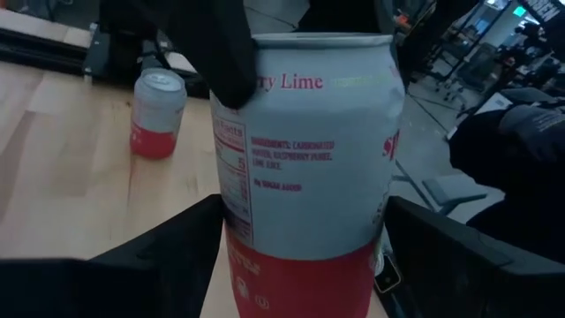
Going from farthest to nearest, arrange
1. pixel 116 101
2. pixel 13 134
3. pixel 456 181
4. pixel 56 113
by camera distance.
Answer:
1. pixel 456 181
2. pixel 116 101
3. pixel 56 113
4. pixel 13 134

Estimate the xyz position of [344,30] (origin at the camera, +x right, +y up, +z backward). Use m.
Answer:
(0.029, 0.062, -0.135)

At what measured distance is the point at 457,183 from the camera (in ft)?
2.883

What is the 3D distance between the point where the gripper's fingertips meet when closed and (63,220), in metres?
0.338

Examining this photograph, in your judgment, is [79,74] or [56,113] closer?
[56,113]

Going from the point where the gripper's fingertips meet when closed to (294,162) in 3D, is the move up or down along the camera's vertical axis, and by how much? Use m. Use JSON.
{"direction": "up", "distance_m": 0.019}

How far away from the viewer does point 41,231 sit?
0.302 meters

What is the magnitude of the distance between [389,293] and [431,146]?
3538 mm

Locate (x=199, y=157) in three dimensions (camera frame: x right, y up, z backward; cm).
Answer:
(-14.4, 0.7, -48.1)

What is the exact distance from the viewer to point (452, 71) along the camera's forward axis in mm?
4359

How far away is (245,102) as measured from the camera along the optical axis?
8.0 centimetres

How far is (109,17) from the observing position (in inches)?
17.62

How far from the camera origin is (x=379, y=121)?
81 millimetres

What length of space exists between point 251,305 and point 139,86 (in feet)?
1.124

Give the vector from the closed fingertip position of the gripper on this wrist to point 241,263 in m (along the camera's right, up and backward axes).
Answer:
(-0.027, -0.020, 0.000)

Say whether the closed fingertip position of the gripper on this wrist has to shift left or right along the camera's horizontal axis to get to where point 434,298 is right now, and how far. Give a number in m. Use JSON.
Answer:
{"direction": "right", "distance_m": 0.032}

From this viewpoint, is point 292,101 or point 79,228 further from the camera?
point 79,228

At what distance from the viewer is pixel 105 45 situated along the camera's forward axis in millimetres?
564

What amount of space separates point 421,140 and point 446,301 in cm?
386.2

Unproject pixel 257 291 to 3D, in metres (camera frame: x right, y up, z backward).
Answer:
(-0.010, -0.050, -0.110)

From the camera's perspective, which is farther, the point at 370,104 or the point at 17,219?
the point at 17,219

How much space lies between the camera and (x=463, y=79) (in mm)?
4245

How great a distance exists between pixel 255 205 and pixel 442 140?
429.9cm

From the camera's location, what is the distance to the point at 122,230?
0.339 metres

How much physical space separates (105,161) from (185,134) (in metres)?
0.143

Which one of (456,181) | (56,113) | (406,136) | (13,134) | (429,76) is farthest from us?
(429,76)

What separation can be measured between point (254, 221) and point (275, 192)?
1.5 centimetres
